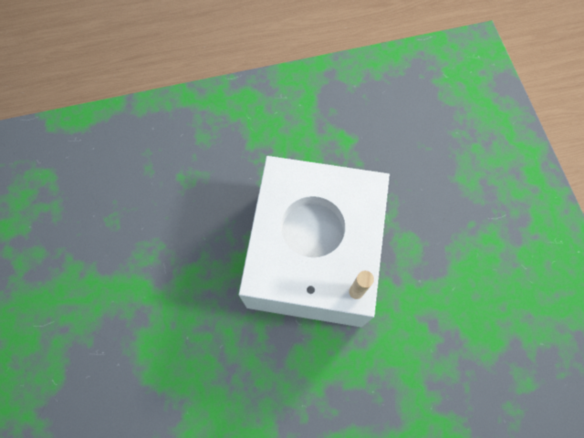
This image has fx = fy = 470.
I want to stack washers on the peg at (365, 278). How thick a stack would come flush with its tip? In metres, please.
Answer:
0.038
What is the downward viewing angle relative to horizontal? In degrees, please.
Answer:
71
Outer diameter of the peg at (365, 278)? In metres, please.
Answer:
0.009
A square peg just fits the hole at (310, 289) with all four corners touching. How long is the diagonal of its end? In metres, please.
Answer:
0.005
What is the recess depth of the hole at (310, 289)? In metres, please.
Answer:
0.006
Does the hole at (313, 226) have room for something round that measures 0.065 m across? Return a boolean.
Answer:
false
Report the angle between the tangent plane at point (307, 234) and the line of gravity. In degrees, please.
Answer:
90
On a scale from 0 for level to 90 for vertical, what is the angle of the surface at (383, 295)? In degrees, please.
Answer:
0
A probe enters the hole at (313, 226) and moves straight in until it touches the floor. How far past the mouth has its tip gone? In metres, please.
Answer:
0.014
